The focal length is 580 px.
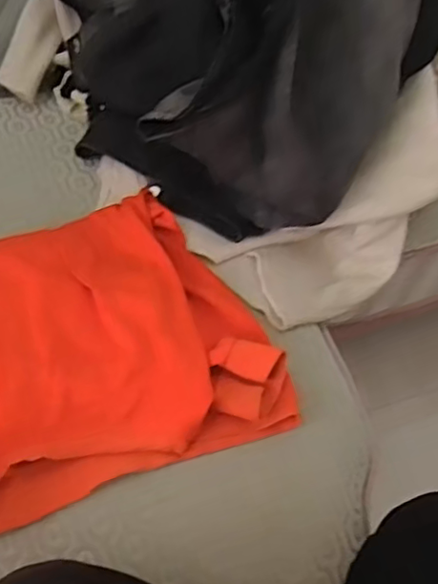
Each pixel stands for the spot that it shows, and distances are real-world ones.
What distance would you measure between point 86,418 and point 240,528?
0.611 ft

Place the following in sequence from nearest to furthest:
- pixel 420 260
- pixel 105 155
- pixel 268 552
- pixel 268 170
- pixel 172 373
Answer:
pixel 268 552
pixel 172 373
pixel 268 170
pixel 105 155
pixel 420 260

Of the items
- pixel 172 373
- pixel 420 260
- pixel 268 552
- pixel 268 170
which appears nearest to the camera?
pixel 268 552

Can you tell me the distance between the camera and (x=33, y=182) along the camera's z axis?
78.6 centimetres

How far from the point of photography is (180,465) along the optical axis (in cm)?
55.6

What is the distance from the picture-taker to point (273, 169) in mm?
683

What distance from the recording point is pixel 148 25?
0.69 meters

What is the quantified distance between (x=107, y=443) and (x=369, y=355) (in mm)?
970

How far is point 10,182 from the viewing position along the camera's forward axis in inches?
30.79

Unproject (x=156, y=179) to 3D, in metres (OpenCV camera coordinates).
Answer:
(-0.079, -0.122, 0.741)

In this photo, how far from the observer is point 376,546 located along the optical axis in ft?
1.81

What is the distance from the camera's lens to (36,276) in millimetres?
634

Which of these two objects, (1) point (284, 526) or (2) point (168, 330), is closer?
(1) point (284, 526)

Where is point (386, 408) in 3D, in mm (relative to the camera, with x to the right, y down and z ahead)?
(383, 288, 1404)

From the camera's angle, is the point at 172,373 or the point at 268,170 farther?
the point at 268,170

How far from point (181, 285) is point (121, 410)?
0.523 ft

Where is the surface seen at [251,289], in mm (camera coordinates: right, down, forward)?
(33, 6, 702)

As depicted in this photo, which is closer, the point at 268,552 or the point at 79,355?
the point at 268,552

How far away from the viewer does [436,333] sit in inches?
53.98

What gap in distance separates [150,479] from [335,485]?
7.53 inches

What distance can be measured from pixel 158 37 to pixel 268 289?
0.937ft

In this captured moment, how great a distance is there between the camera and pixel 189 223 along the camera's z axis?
73.3 centimetres

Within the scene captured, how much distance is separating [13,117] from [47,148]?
7.7 centimetres
